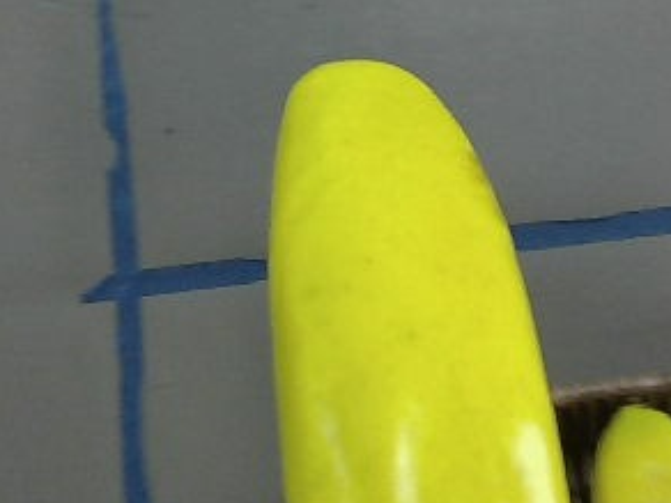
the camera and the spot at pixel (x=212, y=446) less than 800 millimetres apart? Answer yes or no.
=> Yes
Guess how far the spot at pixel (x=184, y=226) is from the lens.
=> Approx. 399 millimetres
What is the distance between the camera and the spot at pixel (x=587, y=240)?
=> Approx. 383 millimetres
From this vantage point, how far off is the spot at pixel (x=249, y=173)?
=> Approx. 399 millimetres
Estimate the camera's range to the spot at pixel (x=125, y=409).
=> Approx. 391 millimetres
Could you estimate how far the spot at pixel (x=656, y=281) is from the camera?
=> Approx. 378 millimetres
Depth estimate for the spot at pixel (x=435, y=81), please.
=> Approx. 398 millimetres
